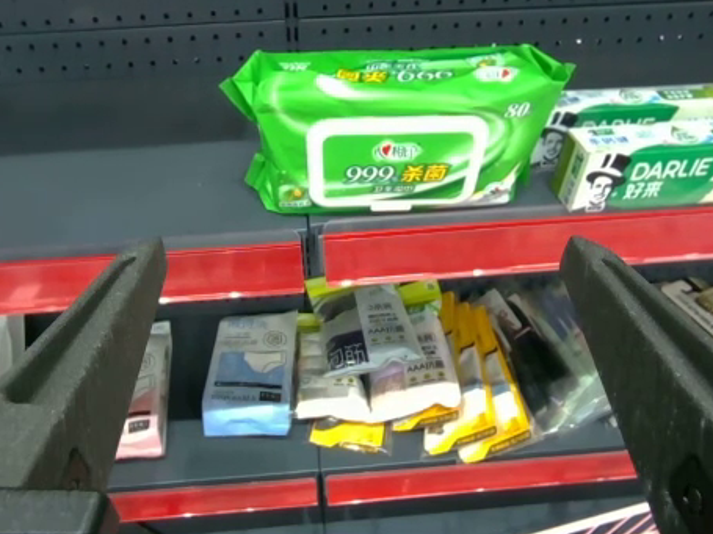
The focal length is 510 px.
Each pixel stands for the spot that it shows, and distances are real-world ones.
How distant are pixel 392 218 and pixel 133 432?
50.3cm

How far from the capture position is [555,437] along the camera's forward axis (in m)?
0.621

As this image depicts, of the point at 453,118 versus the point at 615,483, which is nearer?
the point at 453,118

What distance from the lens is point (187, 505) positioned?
25.44 inches

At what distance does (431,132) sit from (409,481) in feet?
1.645

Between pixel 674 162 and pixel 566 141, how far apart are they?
0.195 feet

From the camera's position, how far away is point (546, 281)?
0.806 meters

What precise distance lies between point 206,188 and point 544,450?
0.492m

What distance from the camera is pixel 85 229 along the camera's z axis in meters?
0.342

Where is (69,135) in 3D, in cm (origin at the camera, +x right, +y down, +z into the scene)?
(-25.6, -11.8, 44.3)

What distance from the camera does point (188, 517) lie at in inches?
25.95

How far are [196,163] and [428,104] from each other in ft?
0.701

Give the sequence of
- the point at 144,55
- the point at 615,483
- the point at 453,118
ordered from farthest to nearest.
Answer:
the point at 615,483 → the point at 144,55 → the point at 453,118

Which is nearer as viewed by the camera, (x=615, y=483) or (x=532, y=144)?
(x=532, y=144)

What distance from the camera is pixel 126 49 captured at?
1.675 ft

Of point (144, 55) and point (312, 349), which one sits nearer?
point (144, 55)

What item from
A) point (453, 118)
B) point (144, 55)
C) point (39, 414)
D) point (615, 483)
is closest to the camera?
point (39, 414)

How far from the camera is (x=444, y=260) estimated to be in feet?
1.045

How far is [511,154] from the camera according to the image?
0.963ft

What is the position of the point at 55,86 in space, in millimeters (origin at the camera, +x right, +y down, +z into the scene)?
(-314, -189, 516)

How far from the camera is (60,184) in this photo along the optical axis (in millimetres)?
386

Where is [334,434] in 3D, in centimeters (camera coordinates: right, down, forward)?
(-2.9, 21.8, 66.8)

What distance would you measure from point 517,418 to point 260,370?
1.092 ft
